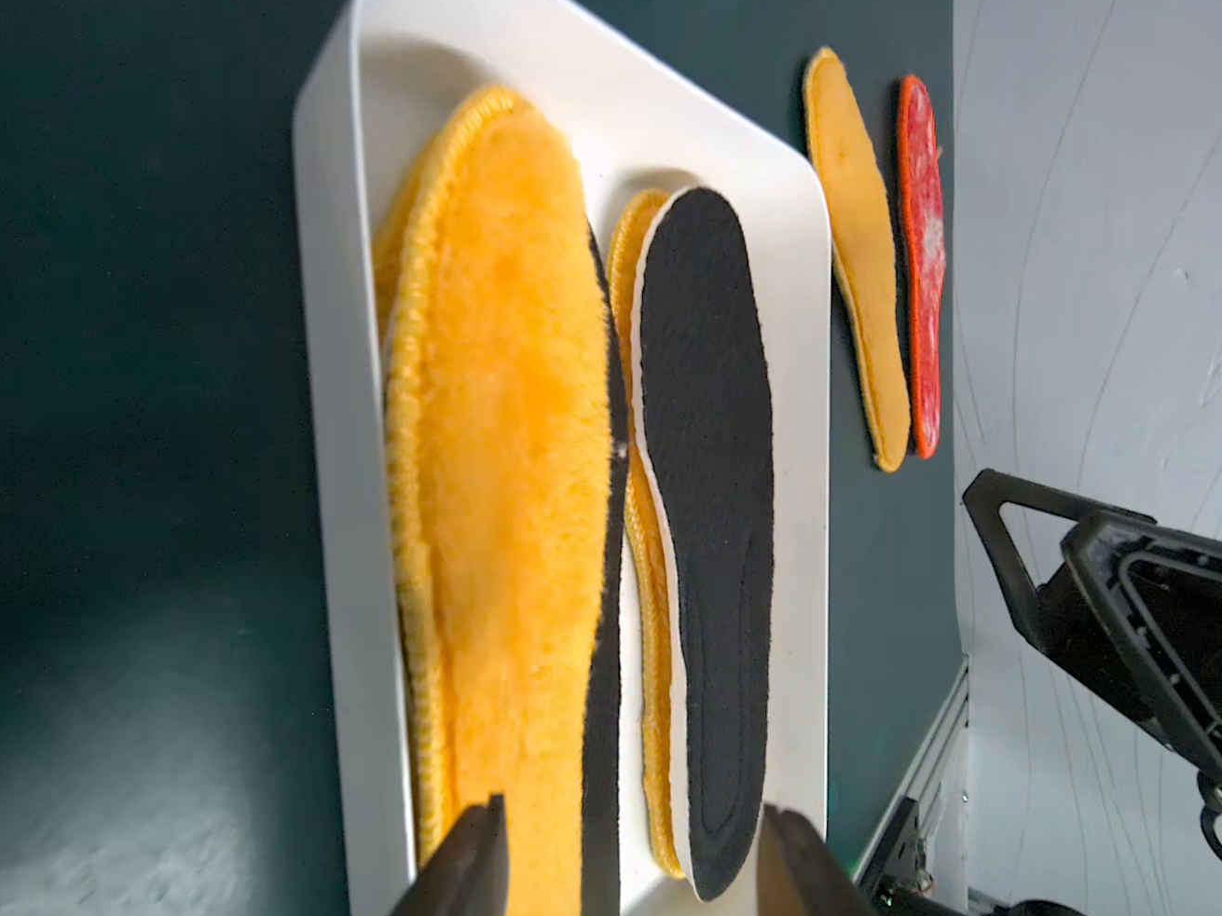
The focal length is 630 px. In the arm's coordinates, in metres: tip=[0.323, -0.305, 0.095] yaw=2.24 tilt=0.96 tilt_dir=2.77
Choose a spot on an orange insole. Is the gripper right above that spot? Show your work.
Orange insole: pixel (509, 491)
Spot straight below the gripper: (464, 761)
Gap right in the picture: about 0.012 m
Gap up in the picture: about 0.051 m
Picture right, in the arm's axes = (cos(yaw), sin(yaw)) = (cos(2.24), sin(2.24)) = (-0.620, 0.784)
Picture up, in the arm's axes = (-sin(yaw), cos(yaw)) = (-0.784, -0.620)
Move = gap right * picture right + gap up * picture up = 0.012 * (-0.620, 0.784) + 0.051 * (-0.784, -0.620) = (-0.047, -0.022) m
New position = tip + move = (0.323, -0.305) + (-0.047, -0.022) = (0.276, -0.327) m
Length of the move = sqrt((-0.047)^2 + (-0.022)^2) = 0.052 m
Lined up (within 0.02 m)? 0.052 >= 0.02, so no
